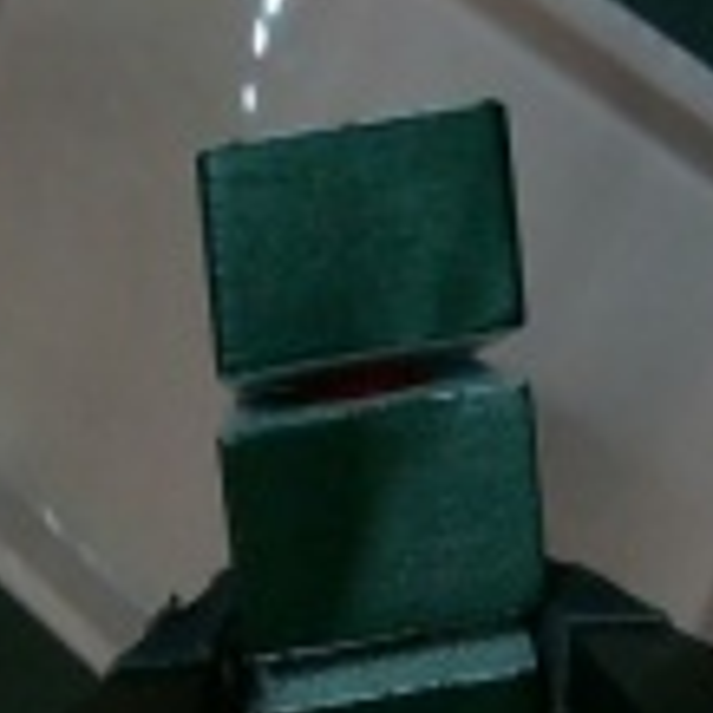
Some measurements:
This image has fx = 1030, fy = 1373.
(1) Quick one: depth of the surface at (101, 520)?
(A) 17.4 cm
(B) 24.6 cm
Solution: (B)
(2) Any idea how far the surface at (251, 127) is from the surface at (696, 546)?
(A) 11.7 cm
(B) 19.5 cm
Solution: (A)
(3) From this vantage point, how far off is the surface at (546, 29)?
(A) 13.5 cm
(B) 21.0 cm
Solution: (B)
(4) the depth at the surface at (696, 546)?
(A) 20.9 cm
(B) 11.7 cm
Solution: (A)
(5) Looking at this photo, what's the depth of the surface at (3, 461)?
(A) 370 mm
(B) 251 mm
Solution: (B)
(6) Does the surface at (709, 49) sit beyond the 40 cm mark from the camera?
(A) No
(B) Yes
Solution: (A)
